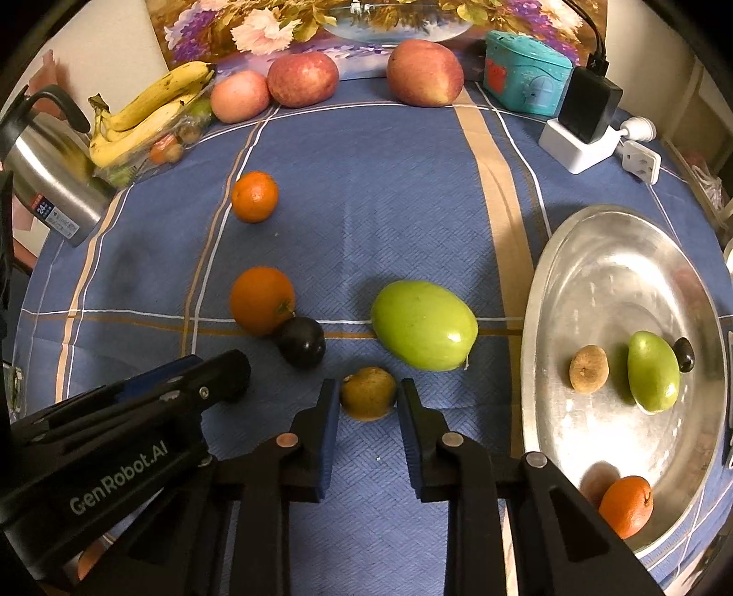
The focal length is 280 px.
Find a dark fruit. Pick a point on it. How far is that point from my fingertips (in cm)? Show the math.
Where the fingertips would meet: at (367, 392), depth ≈ 12.9 cm
Dark fruit: at (298, 338), depth ≈ 13.1 cm
Ahead = object depth − fingertip depth = 13.1 − 12.9 = 0.2 cm
Right of the fingertips ≈ -3.3 cm
Down from the fingertips ≈ -2.5 cm
Distance = √(ahead² + right² + down²) = √(0.2² + (-3.3)² + (-2.5)²) = 4.1 cm
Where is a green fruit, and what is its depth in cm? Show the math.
Position in the image: (421, 321)
Edges: (374, 301), (471, 347)
Span in the image = √((471 − 374)² + (347 − 301)²) = 107 px
Actual span ≈ 4.8 cm
Depth = focal length × actual span / span in the image = 280 × 4.8 / 107 = 12.6 cm
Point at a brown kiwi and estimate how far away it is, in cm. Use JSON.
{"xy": [589, 367], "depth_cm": 11.1}
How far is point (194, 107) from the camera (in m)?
0.213
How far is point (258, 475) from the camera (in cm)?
6.2
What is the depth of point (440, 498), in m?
0.066
